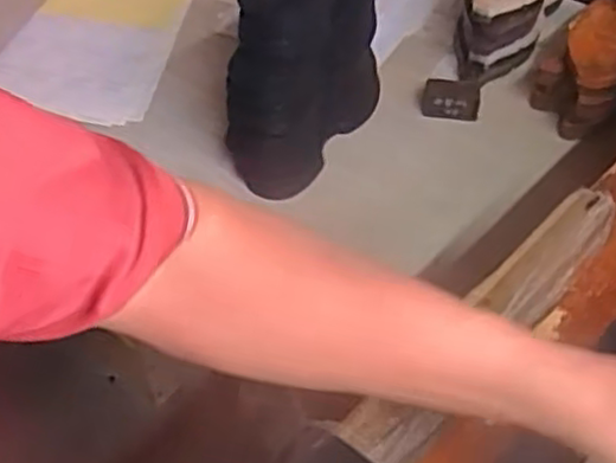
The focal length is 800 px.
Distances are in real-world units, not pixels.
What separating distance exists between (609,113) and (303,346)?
0.71 m

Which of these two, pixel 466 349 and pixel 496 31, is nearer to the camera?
pixel 466 349

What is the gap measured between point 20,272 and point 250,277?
0.367ft

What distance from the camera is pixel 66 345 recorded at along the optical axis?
156.8cm

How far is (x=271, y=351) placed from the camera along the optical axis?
1.283 ft

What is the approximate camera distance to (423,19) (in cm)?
114.4

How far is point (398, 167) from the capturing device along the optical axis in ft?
3.05

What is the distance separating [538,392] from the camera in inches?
14.40

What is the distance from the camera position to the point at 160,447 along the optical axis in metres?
1.50

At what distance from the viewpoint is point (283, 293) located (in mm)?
384

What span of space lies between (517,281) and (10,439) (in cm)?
123.0

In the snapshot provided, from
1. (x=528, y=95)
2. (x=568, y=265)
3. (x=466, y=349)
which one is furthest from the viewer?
(x=528, y=95)

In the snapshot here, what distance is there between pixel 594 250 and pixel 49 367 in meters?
1.24

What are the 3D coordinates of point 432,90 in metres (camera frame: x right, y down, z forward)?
(0.156, -0.175, 0.986)

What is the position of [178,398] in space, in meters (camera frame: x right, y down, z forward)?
(-0.244, 0.314, 1.536)

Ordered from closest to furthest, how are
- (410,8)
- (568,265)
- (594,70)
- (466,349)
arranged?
1. (466,349)
2. (568,265)
3. (594,70)
4. (410,8)

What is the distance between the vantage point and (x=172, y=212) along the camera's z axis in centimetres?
37.4

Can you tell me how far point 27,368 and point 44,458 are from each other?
6.93 inches

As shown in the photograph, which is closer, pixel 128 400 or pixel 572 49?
pixel 572 49

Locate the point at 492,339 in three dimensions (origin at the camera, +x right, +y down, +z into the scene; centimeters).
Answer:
(8.5, 5.0, 37.3)

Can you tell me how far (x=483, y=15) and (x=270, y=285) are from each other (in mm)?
688

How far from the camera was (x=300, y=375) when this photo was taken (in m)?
0.40

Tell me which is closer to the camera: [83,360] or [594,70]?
[594,70]
